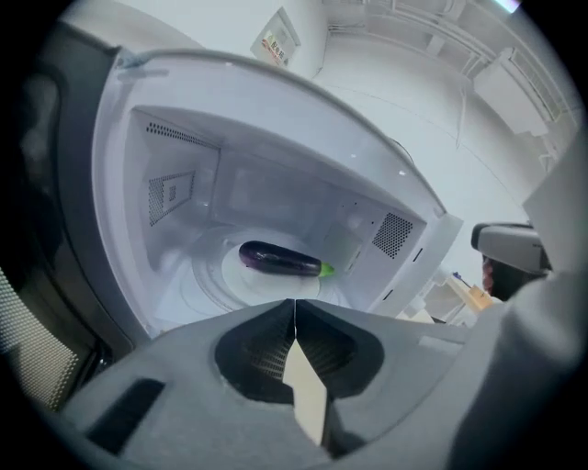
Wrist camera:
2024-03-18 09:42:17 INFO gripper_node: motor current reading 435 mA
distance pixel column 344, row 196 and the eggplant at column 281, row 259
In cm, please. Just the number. 20.4
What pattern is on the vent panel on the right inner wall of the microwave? A grid of small dark holes
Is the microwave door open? Yes, it is open.
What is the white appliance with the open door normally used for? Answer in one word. Heating
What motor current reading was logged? The logged motor current was 435 mA.
